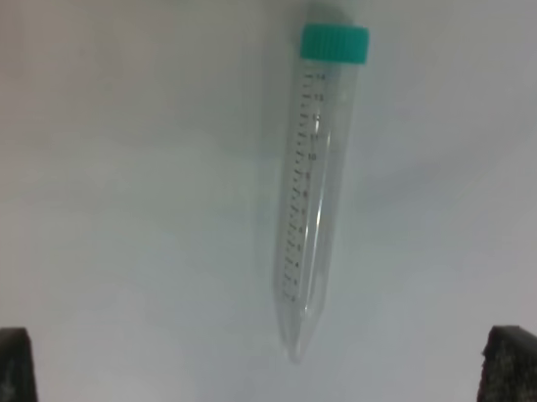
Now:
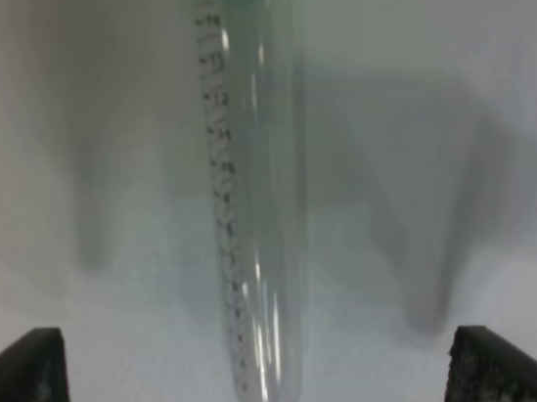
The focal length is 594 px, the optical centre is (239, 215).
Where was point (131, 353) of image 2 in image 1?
[208, 278]
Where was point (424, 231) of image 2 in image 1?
[398, 212]
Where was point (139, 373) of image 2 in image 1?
[210, 293]
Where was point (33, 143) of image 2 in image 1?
[179, 133]
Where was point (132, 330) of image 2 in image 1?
[212, 262]
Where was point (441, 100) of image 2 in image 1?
[415, 138]
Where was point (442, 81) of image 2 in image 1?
[416, 128]
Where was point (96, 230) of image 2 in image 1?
[204, 192]
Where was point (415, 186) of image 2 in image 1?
[396, 185]
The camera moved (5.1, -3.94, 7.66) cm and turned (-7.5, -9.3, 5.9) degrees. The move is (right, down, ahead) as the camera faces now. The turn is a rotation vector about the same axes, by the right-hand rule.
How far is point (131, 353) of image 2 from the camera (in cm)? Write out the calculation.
Match in image 1: (208, 278)
Lens distortion: small
Corrected for the turn = (208, 278) rotated by (7.5, 9.3, -5.9) degrees = (307, 198)
Disparity in x = 307 - 131 = 176 px
Pixels from centre = 307 - 239 = 68 px
Depth = (focal length * move right - pixels from centre * move ahead) / disparity = (594 * 5.1 - 68 * 7.66) / 176 = (3029.4 - 520.88) / 176 = 2508.52 / 176 = 14.3 cm
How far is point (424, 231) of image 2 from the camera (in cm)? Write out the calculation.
Match in image 1: (398, 212)
Lens distortion: small
Corrected for the turn = (398, 212) rotated by (7.5, 9.3, -5.9) degrees = (504, 108)
Disparity in y = 108 - 231 = -123 px
Pixels from centre = 108 - 215 = -107 px
Depth = (focal length * move down - pixels from centre * move ahead) / disparity = (594 * (-3.94) - (-107) * 7.66) / (-123) = (-2340.36 - (-819.62)) / (-123) = -1520.74 / (-123) = 12.4 cm
